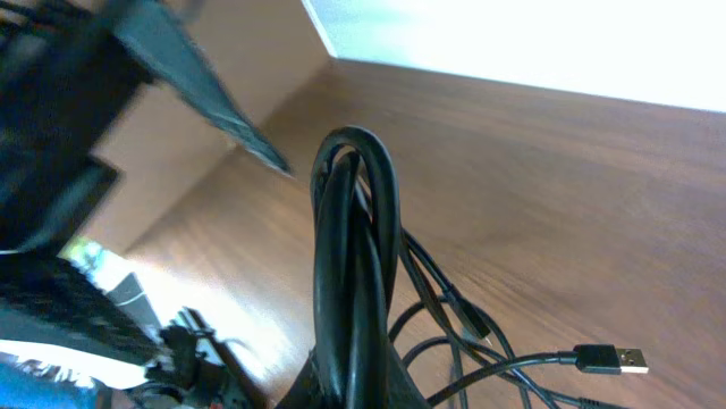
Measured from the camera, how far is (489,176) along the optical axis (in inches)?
24.43

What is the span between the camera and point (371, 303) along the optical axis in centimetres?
7.3

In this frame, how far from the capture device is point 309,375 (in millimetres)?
65

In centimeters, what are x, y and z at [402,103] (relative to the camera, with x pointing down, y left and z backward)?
(-22.9, -9.7, -84.4)

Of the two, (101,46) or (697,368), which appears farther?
(697,368)

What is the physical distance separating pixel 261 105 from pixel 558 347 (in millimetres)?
900

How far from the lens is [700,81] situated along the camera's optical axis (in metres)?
0.524

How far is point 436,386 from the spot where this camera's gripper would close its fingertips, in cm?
42.0

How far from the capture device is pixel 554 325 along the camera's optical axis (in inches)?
17.53

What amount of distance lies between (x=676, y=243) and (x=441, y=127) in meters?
0.421

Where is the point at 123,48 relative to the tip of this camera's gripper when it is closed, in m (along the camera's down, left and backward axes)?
(-0.094, 0.090, -0.045)

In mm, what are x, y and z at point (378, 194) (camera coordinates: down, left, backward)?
(-2, -4, -85)

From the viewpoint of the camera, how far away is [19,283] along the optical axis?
6.27 inches

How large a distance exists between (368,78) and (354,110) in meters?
0.127

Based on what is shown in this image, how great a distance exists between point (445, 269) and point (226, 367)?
368mm

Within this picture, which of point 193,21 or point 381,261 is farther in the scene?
point 193,21

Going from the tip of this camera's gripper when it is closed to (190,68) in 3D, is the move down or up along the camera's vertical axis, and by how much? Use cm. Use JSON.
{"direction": "up", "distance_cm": 8.7}

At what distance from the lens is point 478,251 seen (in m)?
0.545

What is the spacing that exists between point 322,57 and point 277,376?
2.901 ft

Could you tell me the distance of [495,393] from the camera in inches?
16.80

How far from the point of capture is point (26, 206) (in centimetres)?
16.3

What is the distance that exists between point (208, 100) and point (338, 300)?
106mm

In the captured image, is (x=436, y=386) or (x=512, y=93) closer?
(x=436, y=386)

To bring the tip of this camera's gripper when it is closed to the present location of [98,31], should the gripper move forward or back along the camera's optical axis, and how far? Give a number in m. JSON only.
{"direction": "forward", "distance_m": 0.034}

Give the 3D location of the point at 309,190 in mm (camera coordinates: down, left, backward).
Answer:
(-29, 108, -788)

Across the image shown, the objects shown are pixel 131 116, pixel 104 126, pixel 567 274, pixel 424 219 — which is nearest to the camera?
pixel 104 126

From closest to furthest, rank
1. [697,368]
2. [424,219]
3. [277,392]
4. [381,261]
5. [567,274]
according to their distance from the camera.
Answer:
[381,261]
[697,368]
[567,274]
[277,392]
[424,219]
